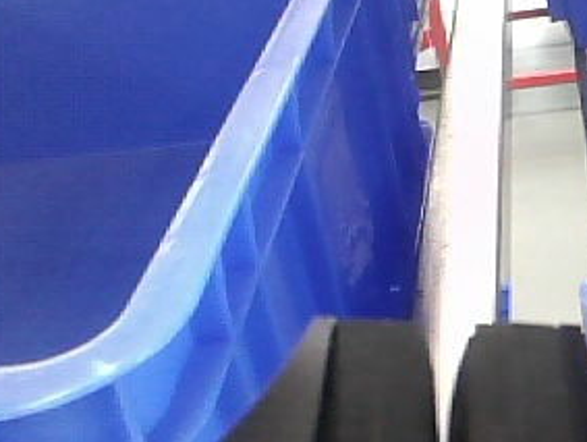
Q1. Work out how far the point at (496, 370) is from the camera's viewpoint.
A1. 4.0in

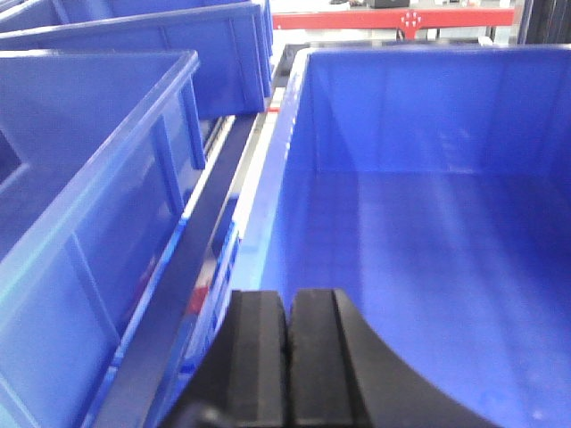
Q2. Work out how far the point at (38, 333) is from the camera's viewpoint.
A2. 11.6in

